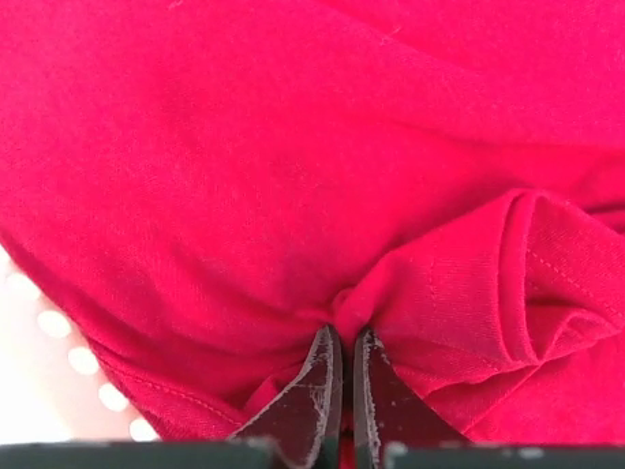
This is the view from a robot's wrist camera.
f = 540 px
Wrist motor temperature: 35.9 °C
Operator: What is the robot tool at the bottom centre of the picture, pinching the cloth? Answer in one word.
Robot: Gripper
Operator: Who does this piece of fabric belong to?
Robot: I can't tell from the photo who owns the fabric.
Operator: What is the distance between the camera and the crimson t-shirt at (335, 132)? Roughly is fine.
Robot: ~5 in
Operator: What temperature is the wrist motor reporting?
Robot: 35.9 °C
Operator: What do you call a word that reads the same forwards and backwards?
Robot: A word that reads the same in both directions is called a palindrome.
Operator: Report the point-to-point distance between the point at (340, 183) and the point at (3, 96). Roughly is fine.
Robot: ~3 in
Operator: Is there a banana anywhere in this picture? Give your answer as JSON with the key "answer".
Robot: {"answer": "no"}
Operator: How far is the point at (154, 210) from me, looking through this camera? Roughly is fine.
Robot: ~5 in
